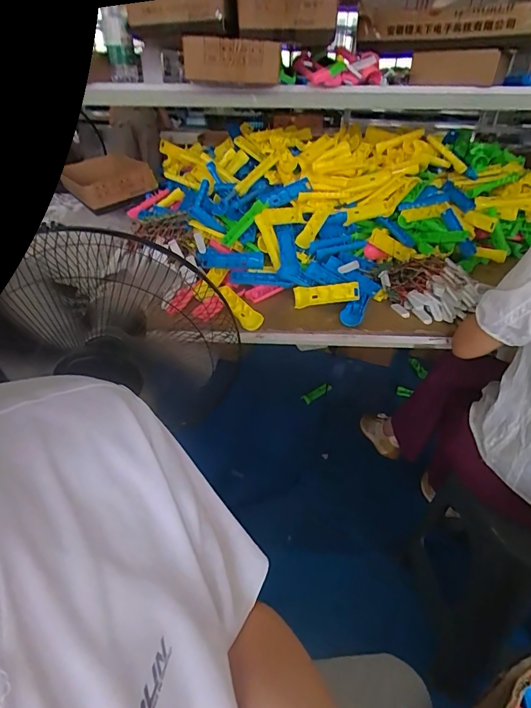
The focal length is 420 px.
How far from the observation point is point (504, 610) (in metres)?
1.058

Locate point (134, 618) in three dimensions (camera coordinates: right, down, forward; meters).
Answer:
(-0.068, 0.138, 0.220)

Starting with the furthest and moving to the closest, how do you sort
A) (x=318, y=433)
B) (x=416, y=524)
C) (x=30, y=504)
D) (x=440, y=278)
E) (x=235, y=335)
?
1. (x=318, y=433)
2. (x=416, y=524)
3. (x=440, y=278)
4. (x=235, y=335)
5. (x=30, y=504)

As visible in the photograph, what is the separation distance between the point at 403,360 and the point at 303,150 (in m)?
1.279

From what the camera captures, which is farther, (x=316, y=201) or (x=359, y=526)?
(x=359, y=526)

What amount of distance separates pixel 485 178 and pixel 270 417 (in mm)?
1277

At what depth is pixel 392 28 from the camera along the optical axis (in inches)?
51.12

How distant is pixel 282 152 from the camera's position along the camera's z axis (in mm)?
1382

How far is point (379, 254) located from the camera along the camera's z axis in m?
1.269

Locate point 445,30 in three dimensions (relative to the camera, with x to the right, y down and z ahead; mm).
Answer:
(579, -1043, 1362)

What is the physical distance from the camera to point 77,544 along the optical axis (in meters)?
0.202

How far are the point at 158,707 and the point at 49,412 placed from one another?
168 mm

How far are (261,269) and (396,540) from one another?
0.936m

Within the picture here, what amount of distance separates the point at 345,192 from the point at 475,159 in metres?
0.566

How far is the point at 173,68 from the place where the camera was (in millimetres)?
1179

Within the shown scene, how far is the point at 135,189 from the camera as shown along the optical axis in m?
1.350

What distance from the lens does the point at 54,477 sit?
210mm

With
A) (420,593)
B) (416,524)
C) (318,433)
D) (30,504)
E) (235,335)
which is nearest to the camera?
(30,504)

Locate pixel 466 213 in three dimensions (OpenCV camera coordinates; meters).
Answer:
(0.663, -0.464, 1.399)

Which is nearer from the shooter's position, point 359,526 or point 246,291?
point 246,291

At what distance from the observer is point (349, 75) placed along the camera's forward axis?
1.111m

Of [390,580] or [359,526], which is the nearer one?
[390,580]

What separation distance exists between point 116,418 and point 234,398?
5.825ft
